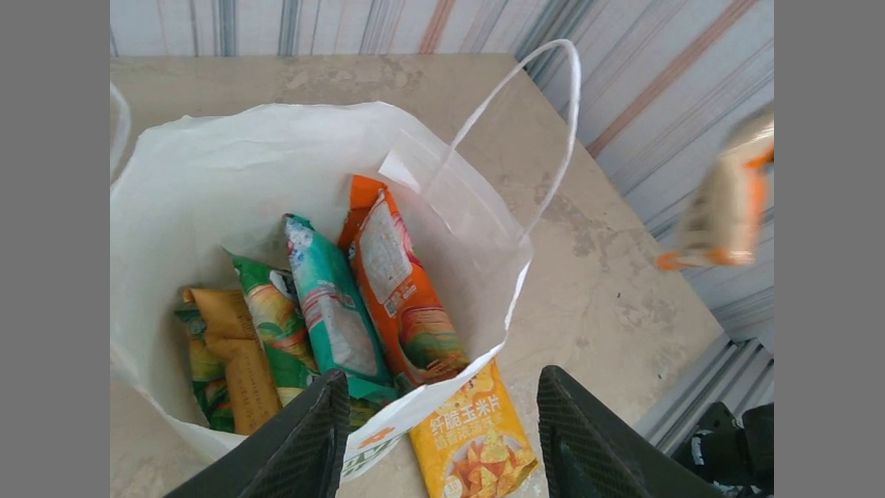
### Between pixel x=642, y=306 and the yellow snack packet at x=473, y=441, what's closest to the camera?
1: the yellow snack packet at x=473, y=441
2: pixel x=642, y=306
1

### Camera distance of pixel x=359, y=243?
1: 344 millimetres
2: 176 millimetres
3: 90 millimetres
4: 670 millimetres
1

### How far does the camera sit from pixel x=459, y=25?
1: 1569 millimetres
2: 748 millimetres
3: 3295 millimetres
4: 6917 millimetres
2

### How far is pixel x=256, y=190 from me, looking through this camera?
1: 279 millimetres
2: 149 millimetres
1

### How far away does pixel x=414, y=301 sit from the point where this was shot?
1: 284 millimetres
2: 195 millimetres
1

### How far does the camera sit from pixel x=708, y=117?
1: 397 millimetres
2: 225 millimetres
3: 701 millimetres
3

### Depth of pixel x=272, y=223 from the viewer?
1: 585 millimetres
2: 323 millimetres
2

